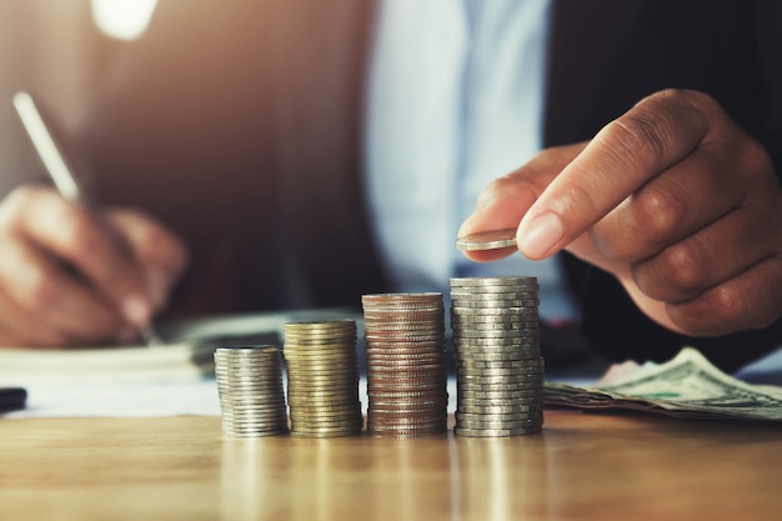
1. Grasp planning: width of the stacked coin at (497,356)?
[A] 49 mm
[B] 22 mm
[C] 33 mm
B
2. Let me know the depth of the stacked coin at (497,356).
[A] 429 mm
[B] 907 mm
A
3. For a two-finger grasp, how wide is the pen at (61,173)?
11 mm
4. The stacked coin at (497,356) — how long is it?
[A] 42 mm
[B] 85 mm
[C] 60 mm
A
